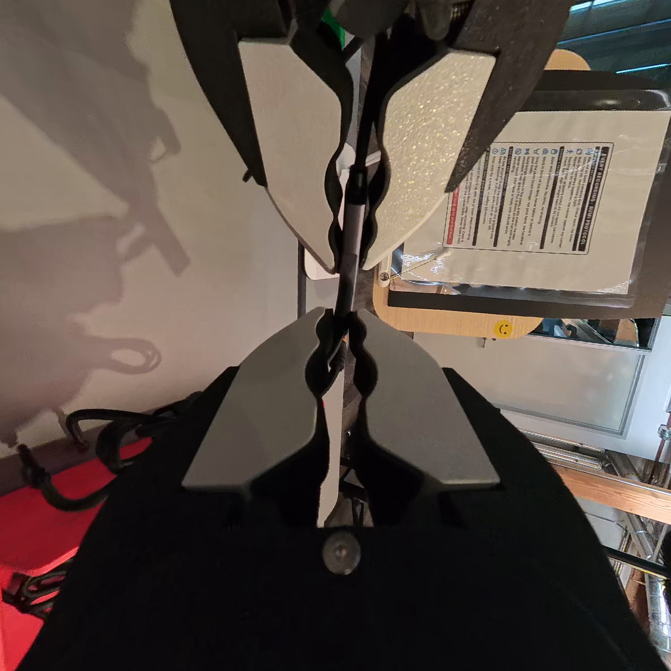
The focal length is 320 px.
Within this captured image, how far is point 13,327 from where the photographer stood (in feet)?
0.708

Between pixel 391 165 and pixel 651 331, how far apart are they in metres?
4.288

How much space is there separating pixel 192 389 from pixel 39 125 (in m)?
0.242

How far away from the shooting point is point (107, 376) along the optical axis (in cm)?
27.2

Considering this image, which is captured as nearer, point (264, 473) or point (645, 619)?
point (264, 473)

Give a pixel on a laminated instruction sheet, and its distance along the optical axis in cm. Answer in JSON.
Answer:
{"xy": [540, 200], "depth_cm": 38.2}

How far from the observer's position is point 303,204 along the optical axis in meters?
0.116

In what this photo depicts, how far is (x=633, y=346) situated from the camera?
10.192ft

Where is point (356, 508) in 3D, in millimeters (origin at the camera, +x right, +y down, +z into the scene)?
(199, 1592, 2919)

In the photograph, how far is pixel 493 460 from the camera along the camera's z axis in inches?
2.66

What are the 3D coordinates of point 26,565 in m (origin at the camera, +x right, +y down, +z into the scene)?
(-0.154, 0.115, 0.164)

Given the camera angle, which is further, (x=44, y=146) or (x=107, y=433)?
(x=107, y=433)

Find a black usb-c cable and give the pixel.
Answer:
[334, 359]

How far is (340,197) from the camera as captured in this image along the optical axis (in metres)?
0.123

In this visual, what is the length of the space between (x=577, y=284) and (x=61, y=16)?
54.1 cm

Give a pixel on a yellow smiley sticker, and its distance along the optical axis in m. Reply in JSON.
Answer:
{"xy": [503, 329], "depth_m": 0.432}

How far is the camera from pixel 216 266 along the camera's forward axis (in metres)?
0.350

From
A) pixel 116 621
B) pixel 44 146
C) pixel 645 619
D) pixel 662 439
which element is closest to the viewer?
pixel 116 621

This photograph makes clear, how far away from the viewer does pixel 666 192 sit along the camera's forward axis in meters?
0.394

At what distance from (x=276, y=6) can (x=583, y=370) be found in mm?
4330
